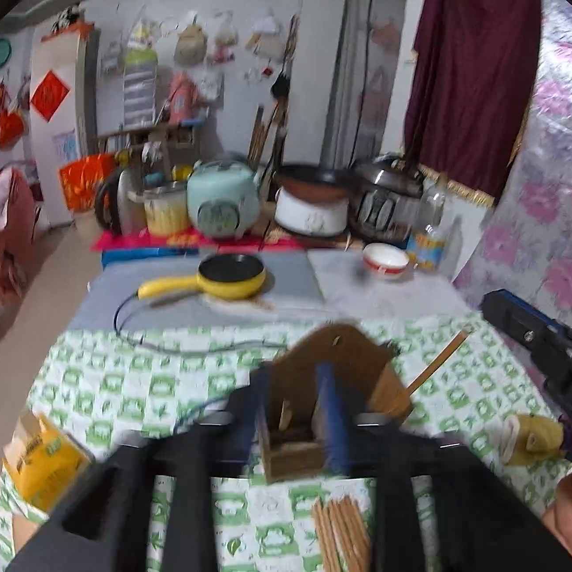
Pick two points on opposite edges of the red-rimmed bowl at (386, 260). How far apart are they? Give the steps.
Physical size ~ 12.1 cm
Opposite edges: (362, 251), (407, 266)
Size in pixels = sqrt((407 - 362)**2 + (266 - 251)**2) = 47 px
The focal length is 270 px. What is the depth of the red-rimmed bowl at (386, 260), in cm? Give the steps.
Distance = focal length * physical size / size in pixels = 270 * 12.1 / 47 = 69.5 cm
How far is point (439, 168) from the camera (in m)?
0.75
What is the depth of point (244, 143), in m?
1.97
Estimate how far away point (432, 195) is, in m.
0.62
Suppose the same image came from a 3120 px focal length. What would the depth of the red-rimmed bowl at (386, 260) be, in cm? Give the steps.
Distance = focal length * physical size / size in pixels = 3120 * 12.1 / 47 = 803.2 cm
